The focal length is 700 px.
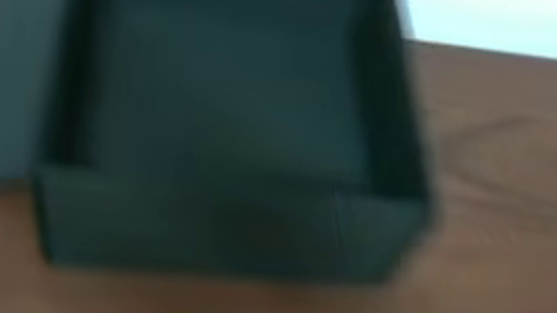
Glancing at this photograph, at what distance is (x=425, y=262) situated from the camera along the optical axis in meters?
0.405

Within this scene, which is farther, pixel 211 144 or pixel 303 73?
pixel 303 73

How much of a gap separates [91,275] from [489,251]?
0.766 feet

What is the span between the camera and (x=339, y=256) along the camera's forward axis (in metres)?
0.358

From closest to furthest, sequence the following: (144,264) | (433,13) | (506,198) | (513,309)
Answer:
1. (144,264)
2. (513,309)
3. (506,198)
4. (433,13)

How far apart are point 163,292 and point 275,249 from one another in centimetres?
6.2

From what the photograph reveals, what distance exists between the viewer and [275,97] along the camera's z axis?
44.8cm

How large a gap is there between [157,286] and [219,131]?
0.348 ft

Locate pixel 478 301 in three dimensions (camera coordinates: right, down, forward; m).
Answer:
(0.118, 0.085, 0.396)

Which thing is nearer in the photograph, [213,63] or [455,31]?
[213,63]

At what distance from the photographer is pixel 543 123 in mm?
500

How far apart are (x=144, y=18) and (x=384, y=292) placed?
0.762ft

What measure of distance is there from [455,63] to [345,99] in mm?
109

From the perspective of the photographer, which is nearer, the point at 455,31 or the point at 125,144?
the point at 125,144

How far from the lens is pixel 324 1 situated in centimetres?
47.0

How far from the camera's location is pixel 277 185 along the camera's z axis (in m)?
0.406

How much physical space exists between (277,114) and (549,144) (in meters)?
0.201

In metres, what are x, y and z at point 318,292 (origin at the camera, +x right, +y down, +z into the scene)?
(0.022, 0.075, 0.377)

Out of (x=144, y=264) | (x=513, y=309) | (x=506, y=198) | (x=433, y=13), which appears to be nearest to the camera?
(x=144, y=264)

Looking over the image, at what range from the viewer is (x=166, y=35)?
0.459m

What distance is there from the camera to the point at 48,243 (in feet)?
1.110

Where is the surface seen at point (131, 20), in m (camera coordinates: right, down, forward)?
(-0.092, -0.085, 0.460)

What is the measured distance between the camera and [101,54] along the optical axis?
43.8 cm
